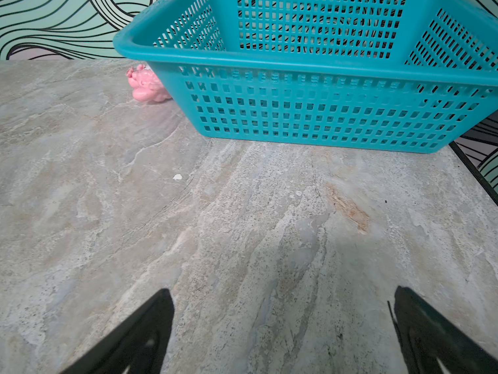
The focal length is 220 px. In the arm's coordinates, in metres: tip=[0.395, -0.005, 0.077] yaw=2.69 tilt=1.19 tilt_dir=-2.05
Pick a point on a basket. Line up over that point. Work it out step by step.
Basket: pixel (334, 69)
Going straight down, the gripper lands at: (272, 330)
Error right in the image: about 0.038 m
Error up in the image: about 0.131 m
Image right, in the arm's axes = (cos(yaw), sin(yaw)) = (cos(2.69), sin(2.69)) = (-0.900, 0.436)
Image up, in the arm's axes = (-sin(yaw), cos(yaw)) = (-0.436, -0.900)
Move = error right * image right + error up * image up = 0.038 * (-0.900, 0.436) + 0.131 * (-0.436, -0.900) = (-0.091, -0.101) m
Target = tip + move = (0.395, -0.005) + (-0.091, -0.101) = (0.304, -0.106) m
Length of the move = sqrt((-0.091)^2 + (-0.101)^2) = 0.136 m
Lined up before the move (within 0.02 m)? 0.136 >= 0.02, so no
